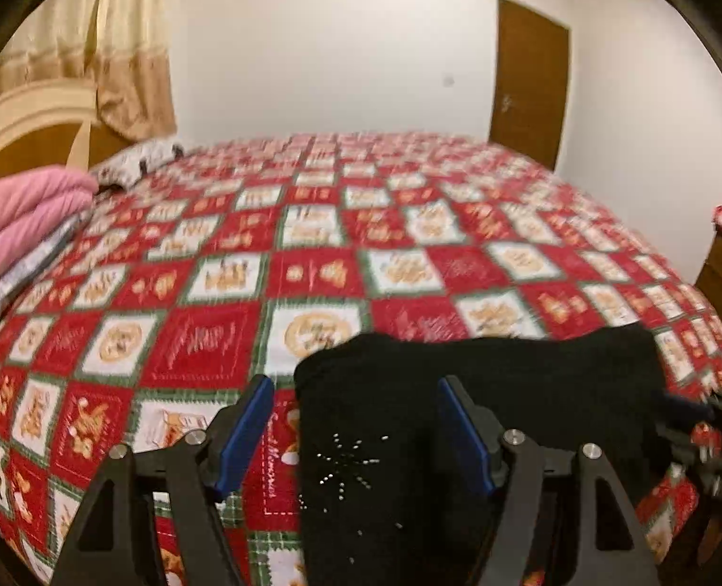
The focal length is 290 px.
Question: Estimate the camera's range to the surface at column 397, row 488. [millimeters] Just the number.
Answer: 118

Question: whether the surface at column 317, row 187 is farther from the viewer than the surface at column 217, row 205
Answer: Yep.

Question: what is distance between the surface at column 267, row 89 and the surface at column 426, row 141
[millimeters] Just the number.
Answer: 1340

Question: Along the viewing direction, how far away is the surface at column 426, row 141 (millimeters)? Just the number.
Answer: 1154

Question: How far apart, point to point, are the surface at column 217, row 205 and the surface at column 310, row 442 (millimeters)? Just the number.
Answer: 458

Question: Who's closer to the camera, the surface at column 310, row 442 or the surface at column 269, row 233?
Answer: surface at column 310, row 442

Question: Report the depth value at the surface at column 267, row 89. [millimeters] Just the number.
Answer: 1647

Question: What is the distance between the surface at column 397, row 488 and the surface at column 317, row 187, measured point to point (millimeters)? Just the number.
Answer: 518

